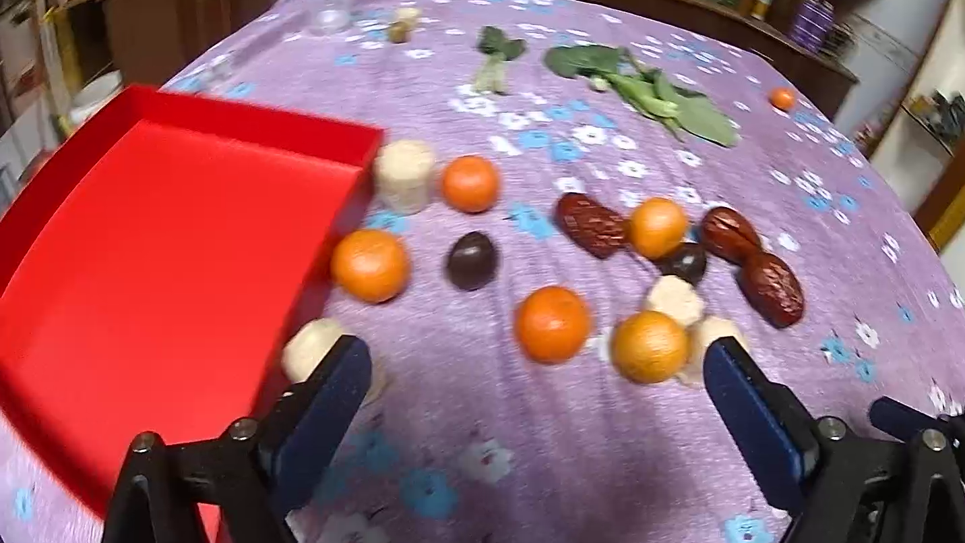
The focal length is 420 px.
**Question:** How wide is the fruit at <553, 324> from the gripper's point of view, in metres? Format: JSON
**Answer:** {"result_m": 0.03}

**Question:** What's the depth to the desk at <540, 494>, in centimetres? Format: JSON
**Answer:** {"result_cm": 13}

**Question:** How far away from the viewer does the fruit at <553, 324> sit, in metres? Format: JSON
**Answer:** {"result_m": 0.16}

